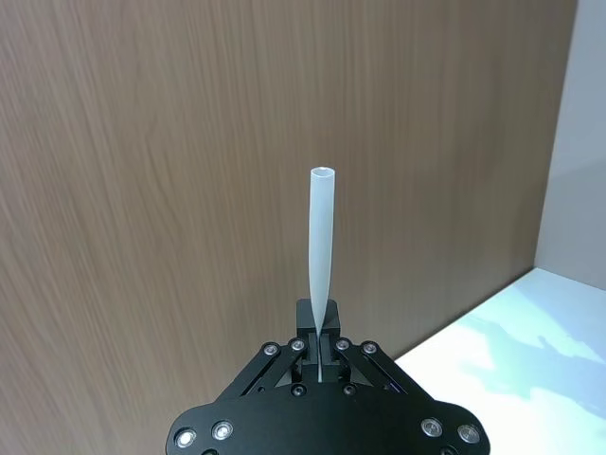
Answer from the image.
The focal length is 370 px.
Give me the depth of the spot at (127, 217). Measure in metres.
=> 0.287 m
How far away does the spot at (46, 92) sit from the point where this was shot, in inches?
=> 9.4 in
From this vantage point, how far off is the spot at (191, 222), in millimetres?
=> 319 mm
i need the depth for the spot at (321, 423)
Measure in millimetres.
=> 105 mm
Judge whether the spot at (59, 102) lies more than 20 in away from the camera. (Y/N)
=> N
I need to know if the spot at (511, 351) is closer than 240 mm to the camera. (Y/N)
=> N
